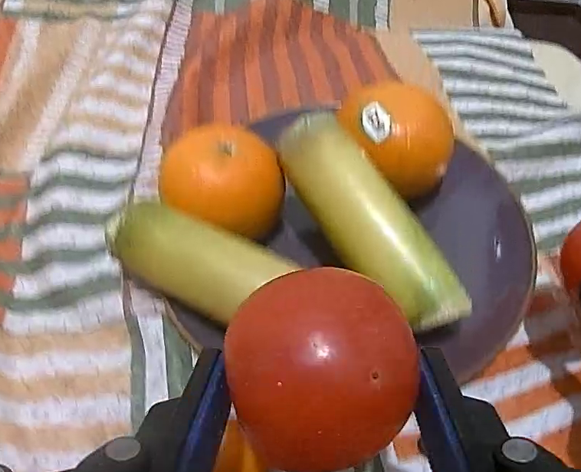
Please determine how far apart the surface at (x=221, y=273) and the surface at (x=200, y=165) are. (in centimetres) Approximately 6 centimetres
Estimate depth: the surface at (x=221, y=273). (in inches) Approximately 7 inches
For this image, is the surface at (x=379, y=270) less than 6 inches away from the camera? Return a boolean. False
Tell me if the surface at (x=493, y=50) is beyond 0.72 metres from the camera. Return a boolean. False
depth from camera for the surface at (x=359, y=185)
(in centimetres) Approximately 20 centimetres
